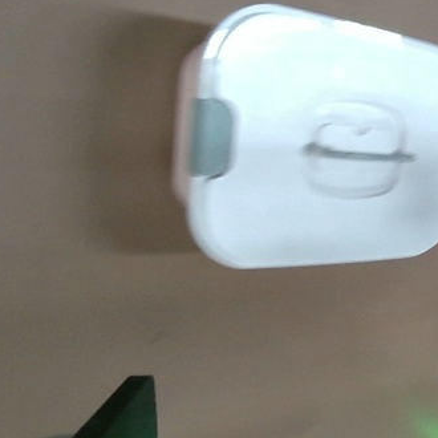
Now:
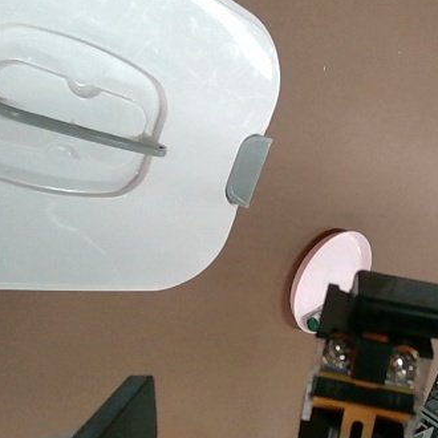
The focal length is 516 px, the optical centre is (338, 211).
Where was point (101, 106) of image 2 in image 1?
[370, 138]
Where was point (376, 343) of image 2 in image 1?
moved
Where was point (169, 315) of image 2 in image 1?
[408, 283]
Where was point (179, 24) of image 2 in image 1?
[406, 73]
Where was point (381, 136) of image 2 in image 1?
out of view
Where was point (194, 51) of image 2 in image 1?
[416, 87]
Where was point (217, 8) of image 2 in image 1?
[426, 54]
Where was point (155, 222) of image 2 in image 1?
[409, 207]
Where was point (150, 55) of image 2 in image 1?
[392, 98]
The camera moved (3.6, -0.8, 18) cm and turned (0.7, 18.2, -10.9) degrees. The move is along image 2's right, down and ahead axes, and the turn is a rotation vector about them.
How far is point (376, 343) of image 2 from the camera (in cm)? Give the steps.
Same point in image 1: it moved, so can't triangulate
Depth by eye ≈ 10.4 cm
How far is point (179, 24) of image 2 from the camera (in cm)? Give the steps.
Same point in image 1: (406, 73)
Lens distortion: small
Without the rotation = (406, 73) rotated by (-0.7, -18.2, 10.9) degrees = (266, 79)
Disparity in x = 266 - 179 = 87 px
Pixels from centre = 266 - 338 = -72 px
Depth = (focal length · move right - pixels from centre · move ahead) / disparity = (516 · 3.6 - (-72) · 18) / 87 = (1857.6 - (-1296)) / 87 = 3153.6 / 87 = 36.2 cm
